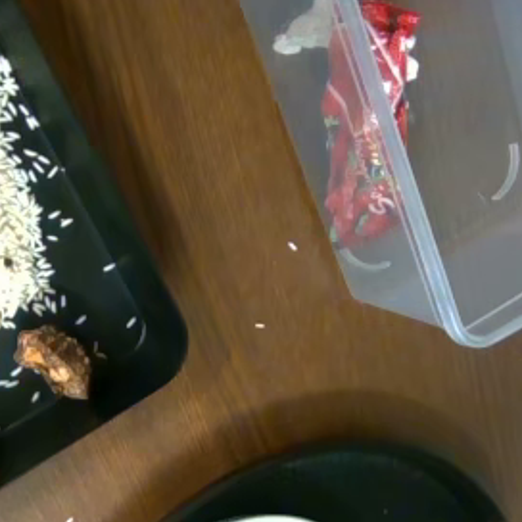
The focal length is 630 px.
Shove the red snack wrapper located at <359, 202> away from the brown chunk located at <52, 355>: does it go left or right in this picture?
right
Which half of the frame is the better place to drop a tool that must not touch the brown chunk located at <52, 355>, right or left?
right
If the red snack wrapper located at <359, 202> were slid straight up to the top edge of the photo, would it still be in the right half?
yes
